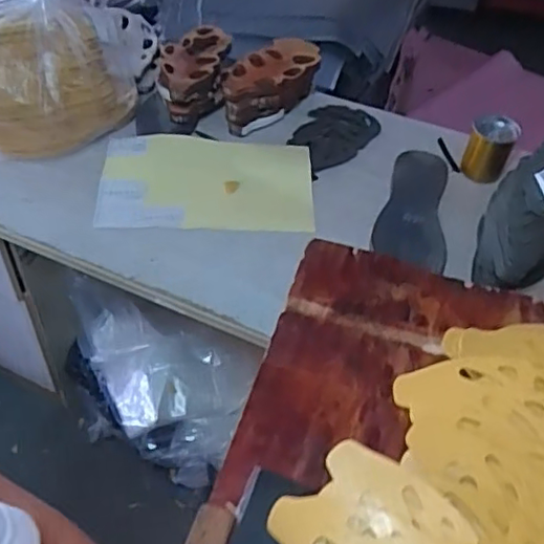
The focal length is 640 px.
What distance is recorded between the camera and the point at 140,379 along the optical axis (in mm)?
1254

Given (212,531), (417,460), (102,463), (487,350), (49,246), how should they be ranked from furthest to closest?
1. (102,463)
2. (49,246)
3. (487,350)
4. (417,460)
5. (212,531)

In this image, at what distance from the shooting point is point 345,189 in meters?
1.073

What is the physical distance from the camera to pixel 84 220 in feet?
3.309

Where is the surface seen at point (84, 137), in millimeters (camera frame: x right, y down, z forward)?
(-329, -236, 1096)

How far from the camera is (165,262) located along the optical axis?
3.153 ft

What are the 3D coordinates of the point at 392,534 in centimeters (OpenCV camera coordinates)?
(10.2, 22.3, 55.5)

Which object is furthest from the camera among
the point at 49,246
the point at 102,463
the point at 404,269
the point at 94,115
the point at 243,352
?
the point at 102,463

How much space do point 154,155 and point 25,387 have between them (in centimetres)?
78.0

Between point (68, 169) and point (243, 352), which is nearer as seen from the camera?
point (68, 169)

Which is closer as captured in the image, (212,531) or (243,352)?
(212,531)

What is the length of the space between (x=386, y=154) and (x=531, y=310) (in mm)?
456

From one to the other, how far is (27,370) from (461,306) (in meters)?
1.084

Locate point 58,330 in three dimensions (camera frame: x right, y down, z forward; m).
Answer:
(-0.456, 0.125, 1.335)

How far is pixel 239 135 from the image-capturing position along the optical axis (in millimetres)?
1141

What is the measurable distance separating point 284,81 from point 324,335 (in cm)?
56.1

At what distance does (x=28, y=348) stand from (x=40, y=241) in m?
0.494

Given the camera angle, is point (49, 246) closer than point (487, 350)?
No

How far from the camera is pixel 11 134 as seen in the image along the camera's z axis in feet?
3.421

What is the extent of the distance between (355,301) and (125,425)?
0.665m

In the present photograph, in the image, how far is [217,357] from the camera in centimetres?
124.7

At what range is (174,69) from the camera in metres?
1.097

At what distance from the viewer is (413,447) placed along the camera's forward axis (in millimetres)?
624
